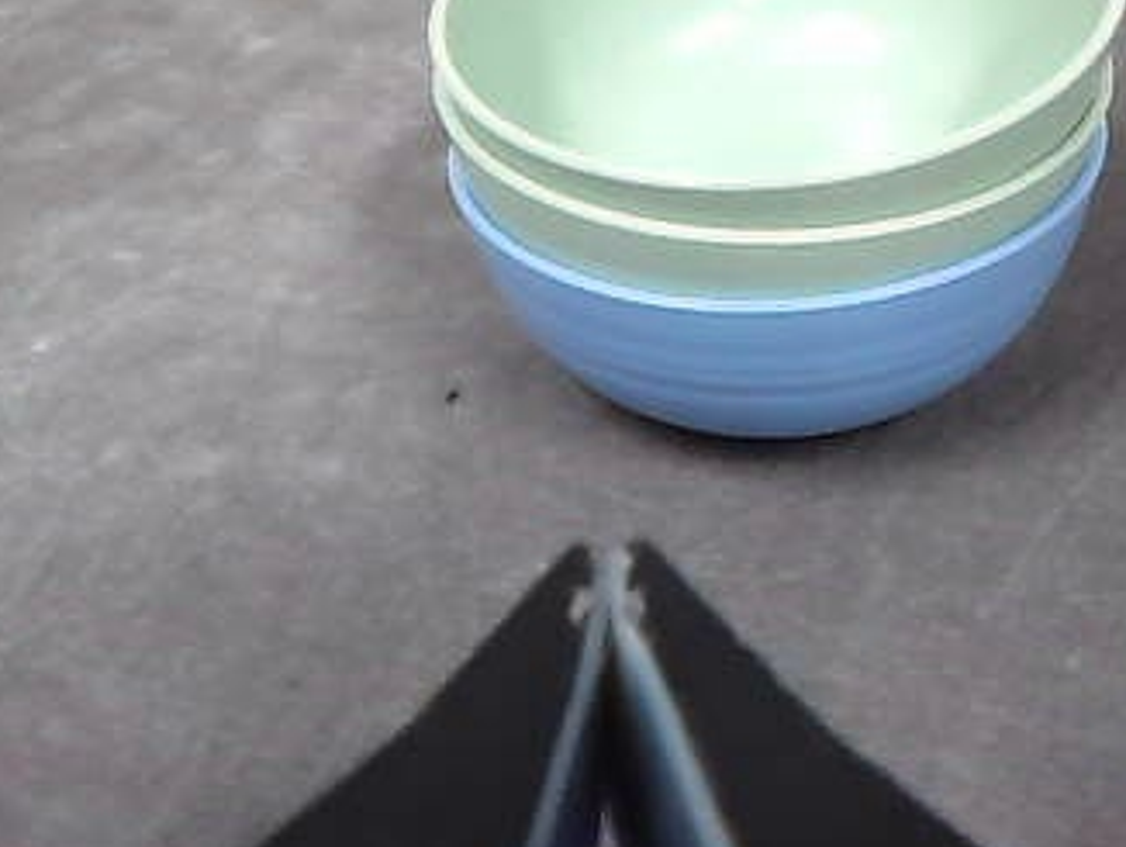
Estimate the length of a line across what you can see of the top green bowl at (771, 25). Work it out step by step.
Physical size ~ 12.6 cm
Edge pixels: (433, 25), (1113, 25)
Size in the image = 1113 - 433 = 680 px
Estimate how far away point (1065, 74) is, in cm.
26.9
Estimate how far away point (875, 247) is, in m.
0.267
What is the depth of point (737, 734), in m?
0.095
